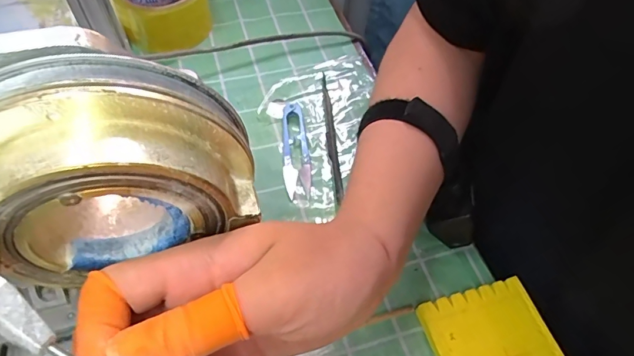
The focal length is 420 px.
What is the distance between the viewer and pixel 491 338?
0.287 metres

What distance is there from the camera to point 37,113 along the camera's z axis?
0.139 metres

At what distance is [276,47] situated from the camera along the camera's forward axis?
0.466 m

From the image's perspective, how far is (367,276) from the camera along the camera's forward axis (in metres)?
0.187

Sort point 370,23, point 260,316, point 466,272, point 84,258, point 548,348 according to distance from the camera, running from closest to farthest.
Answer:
1. point 260,316
2. point 84,258
3. point 548,348
4. point 466,272
5. point 370,23

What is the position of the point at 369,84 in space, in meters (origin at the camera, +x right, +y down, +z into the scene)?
(0.056, -0.099, 0.445)

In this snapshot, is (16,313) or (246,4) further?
(246,4)

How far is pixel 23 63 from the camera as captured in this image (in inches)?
5.64

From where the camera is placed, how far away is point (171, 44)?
0.455 meters

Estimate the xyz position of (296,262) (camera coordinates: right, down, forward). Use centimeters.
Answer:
(-0.9, 3.5, 17.3)

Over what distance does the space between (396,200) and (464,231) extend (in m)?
0.094

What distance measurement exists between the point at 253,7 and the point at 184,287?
42.8cm

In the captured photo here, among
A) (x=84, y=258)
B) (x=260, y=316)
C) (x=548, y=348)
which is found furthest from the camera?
(x=548, y=348)

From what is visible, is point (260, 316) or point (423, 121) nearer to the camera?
point (260, 316)

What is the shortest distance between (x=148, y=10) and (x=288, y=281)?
367 millimetres

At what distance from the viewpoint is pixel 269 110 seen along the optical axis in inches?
16.21

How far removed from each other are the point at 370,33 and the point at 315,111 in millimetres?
432

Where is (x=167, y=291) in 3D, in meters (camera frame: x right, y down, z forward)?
(-0.062, 0.047, 0.174)

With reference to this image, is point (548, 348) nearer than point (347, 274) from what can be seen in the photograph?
No

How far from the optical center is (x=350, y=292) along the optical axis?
6.99 inches

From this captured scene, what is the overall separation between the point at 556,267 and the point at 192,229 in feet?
0.857

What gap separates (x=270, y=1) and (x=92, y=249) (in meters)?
0.420

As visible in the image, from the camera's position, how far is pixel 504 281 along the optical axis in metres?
0.312
